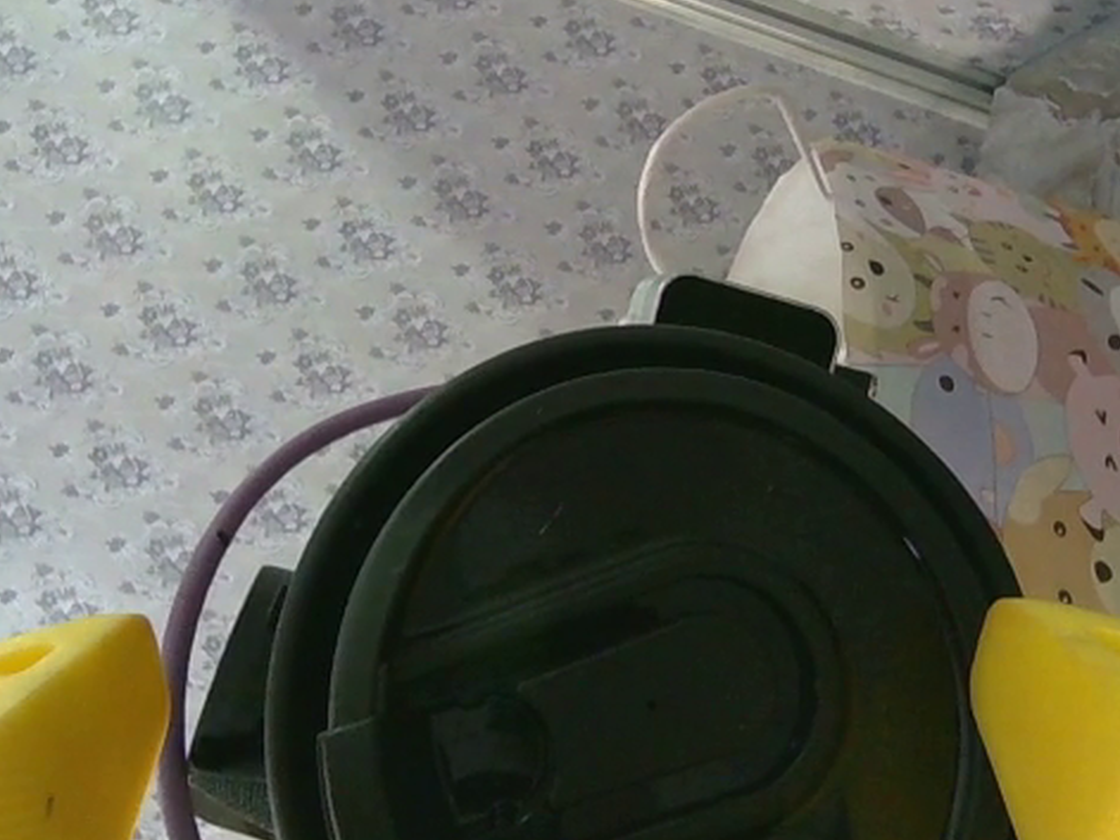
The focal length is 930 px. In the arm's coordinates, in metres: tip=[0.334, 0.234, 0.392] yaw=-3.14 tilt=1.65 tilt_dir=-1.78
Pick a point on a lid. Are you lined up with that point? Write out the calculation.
Lid: pixel (631, 631)
Going straight down, the gripper lands at: (656, 679)
Gap right in the image ≈ 0.001 m
Gap up in the image ≈ 0.005 m
Image right, in the arm's axes = (cos(yaw), sin(yaw)) = (cos(-3.14), sin(-3.14)) = (-1.000, -0.002)
Image up, in the arm's axes = (-sin(yaw), cos(yaw)) = (0.002, -1.000)
Move = gap right × image right + gap up × image up = 0.001 × (-1.000, -0.002) + 0.005 × (0.002, -1.000) = (-0.001, -0.005) m
Goal = tip + move = (0.334, 0.234) + (-0.001, -0.005) = (0.333, 0.229) m
Distance to move = √((-0.001)² + (-0.005)²) = 0.005 m
Lined up (within 0.02 m)? 0.005 < 0.02, so yes
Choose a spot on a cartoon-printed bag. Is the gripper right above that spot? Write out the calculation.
Cartoon-printed bag: pixel (1035, 372)
Going straight down, the gripper lands at: (656, 679)
Gap right in the image ≈ 0.018 m
Gap up in the image ≈ 0.223 m
Image right, in the arm's axes = (cos(yaw), sin(yaw)) = (cos(-3.14), sin(-3.14)) = (-1.000, -0.002)
Image up, in the arm's axes = (-sin(yaw), cos(yaw)) = (0.002, -1.000)
Move = gap right × image right + gap up × image up = 0.018 × (-1.000, -0.002) + 0.223 × (0.002, -1.000) = (-0.018, -0.223) m
Goal = tip + move = (0.334, 0.234) + (-0.018, -0.223) = (0.316, 0.011) m
Distance to move = √((-0.018)² + (-0.223)²) = 0.224 m
Lined up (within 0.02 m)? 0.224 ≥ 0.02, so no
